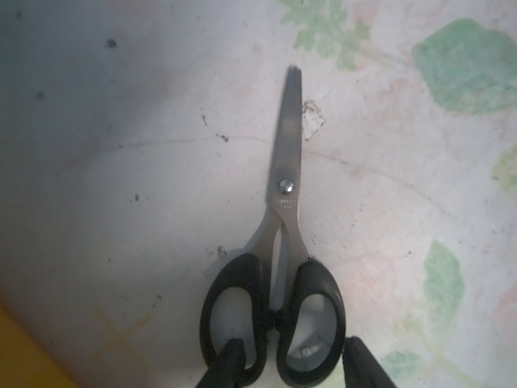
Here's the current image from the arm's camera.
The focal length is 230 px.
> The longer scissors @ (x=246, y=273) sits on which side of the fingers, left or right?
Left, as far as I can tell.
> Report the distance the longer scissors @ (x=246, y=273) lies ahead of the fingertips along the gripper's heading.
Something like 0.4 in.
